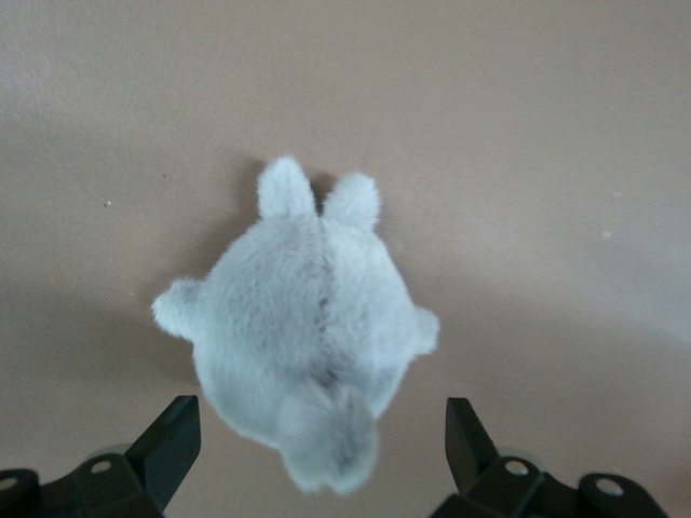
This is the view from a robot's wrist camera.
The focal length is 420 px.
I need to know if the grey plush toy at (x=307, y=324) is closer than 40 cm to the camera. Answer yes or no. Yes.
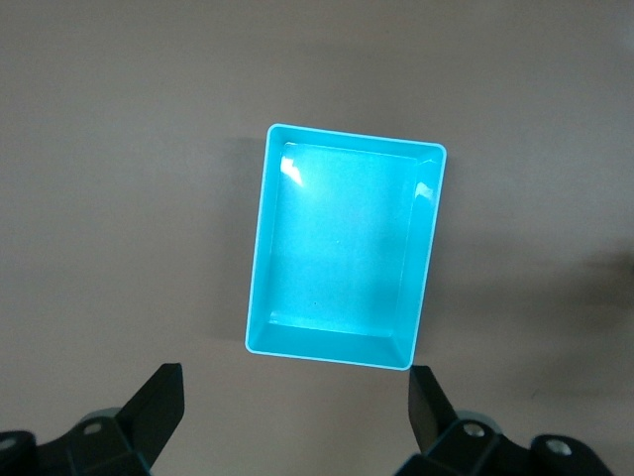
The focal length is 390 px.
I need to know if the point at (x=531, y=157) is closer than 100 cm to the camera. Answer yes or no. Yes.
